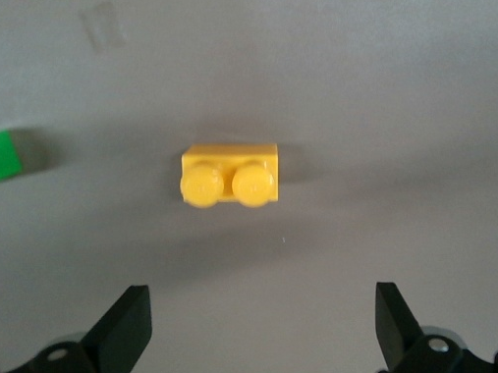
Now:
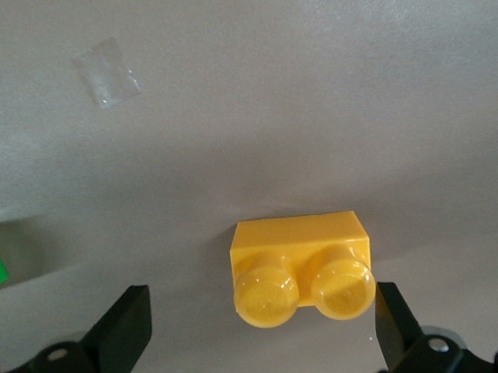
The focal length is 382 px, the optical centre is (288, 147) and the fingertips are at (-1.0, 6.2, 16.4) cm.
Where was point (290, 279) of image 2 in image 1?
[219, 176]
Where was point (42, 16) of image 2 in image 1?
out of view
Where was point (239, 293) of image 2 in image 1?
[184, 180]
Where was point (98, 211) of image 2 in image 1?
[92, 127]
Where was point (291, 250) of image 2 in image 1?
[224, 161]
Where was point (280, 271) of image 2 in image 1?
[213, 170]
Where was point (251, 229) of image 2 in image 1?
[200, 147]
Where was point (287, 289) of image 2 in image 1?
[216, 181]
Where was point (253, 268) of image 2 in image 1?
[196, 167]
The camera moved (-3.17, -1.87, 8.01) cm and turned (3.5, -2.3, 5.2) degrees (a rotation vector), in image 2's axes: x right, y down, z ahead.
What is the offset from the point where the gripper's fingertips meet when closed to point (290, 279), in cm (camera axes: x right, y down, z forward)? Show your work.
In image 1: (219, 176)
Lens distortion: small
Without the rotation = (219, 176) rotated by (-3.5, 2.3, -5.2) degrees = (238, 205)
Disparity in y = 205 − 279 = -74 px
Pixels from centre = 205 − 147 = 58 px
Depth = (focal length × move down − pixels from centre × move ahead) ÷ disparity = (382 × (-1.87) − 58 × 8.01) ÷ (-74) = (-714.34 − 464.58) ÷ (-74) = -1178.92 ÷ (-74) = 15.9 cm
Right of the camera = (x − centre x) × depth ÷ focal length = (290 − 288) × 15.9 ÷ 382 = 0.1 cm
Down from the camera = (y − centre y) × depth ÷ focal length = (279 − 147) × 15.9 ÷ 382 = 5.5 cm
Offset = (right, down, depth) − fingertips = (0.1, 5.5, 15.9) − (-1.0, 6.2, 16.4) = (1.1, -0.7, -0.5) cm
Between the fingers? yes
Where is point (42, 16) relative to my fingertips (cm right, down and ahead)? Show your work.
In image 1: out of view, so can't triangulate
Depth by eye ≈ 18.1 cm
Right of the camera ≈ -11.8 cm
Down from the camera ≈ -6.3 cm
Offset = (right, down, depth) − fingertips = (-11.8, -6.3, 18.1) − (-1.0, 6.2, 16.4) = (-10.8, -12.5, 1.7) cm
Between the fingers? no
